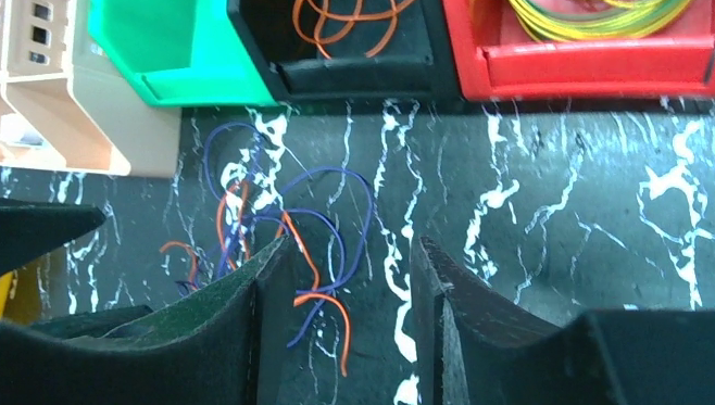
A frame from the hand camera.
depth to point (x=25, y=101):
35.8 centimeters
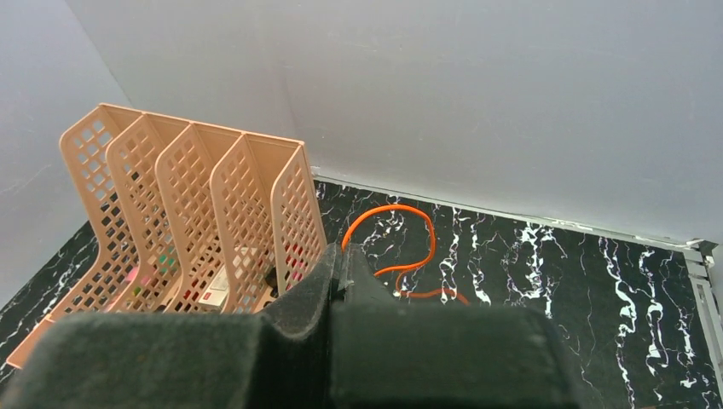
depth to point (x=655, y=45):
44.4 centimeters
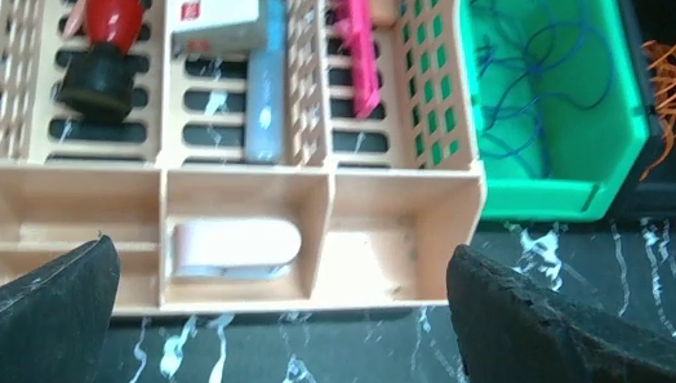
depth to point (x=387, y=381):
34.4 centimeters
